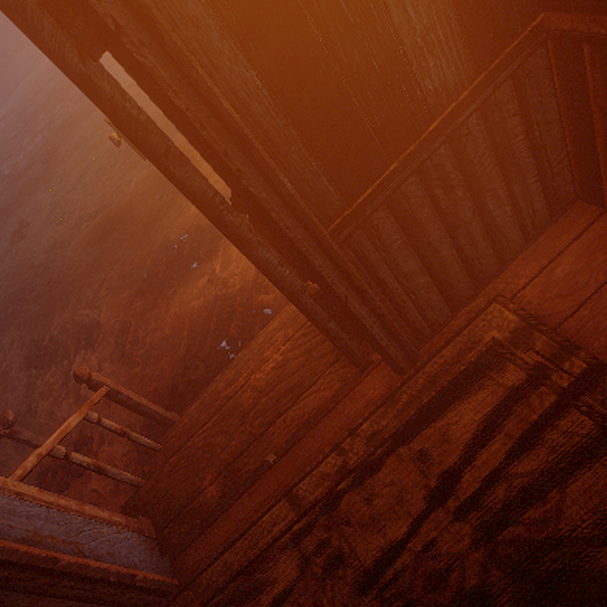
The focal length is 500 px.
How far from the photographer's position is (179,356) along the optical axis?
4913mm

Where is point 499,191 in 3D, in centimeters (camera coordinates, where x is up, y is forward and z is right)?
(43, 210, 77)

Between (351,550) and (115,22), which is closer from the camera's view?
(115,22)

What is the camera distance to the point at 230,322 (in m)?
4.78

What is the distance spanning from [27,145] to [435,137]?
14480 millimetres

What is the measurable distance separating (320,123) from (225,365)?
10.4 ft

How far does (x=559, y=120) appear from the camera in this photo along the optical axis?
2073 millimetres

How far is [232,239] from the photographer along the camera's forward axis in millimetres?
1760

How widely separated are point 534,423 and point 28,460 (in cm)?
223

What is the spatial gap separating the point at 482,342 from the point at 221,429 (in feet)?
4.68

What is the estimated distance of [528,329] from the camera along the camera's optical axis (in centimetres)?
213

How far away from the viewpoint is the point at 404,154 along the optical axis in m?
1.83

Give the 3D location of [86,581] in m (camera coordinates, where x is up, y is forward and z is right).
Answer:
(-1.19, 1.95, -0.93)

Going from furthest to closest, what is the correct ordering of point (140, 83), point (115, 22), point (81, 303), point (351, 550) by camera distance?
point (81, 303) → point (351, 550) → point (140, 83) → point (115, 22)

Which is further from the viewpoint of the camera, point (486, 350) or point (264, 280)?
point (264, 280)

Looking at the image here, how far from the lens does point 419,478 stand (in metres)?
2.00

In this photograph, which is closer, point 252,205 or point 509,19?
point 252,205

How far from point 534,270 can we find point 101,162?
8769 millimetres

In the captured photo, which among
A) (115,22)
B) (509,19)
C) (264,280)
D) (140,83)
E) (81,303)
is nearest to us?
(115,22)

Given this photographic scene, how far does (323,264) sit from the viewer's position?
1.77 m

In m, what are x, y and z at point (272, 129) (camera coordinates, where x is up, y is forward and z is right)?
(0.51, 1.55, -0.10)

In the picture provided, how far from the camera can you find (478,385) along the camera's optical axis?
210cm

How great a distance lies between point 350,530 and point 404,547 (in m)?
0.25
